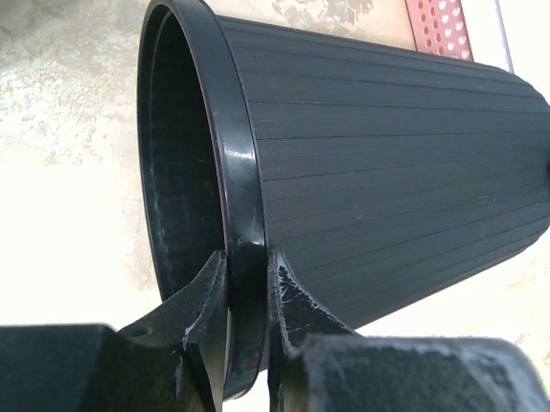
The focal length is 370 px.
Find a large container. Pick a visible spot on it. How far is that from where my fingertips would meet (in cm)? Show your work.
Where the fingertips would meet: at (250, 258), depth ≈ 14.8 cm
Large container: at (388, 166), depth ≈ 16.5 cm
Forward = object depth - fingertip depth = 16.5 - 14.8 = 1.7 cm
Right of the fingertips ≈ 6.0 cm
Down from the fingertips ≈ -3.8 cm
Distance = √(forward² + right² + down²) = √(1.7² + 6.0² + (-3.8)²) = 7.3 cm
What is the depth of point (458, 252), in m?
0.205
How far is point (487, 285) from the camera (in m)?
0.482
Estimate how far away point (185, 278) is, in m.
0.260
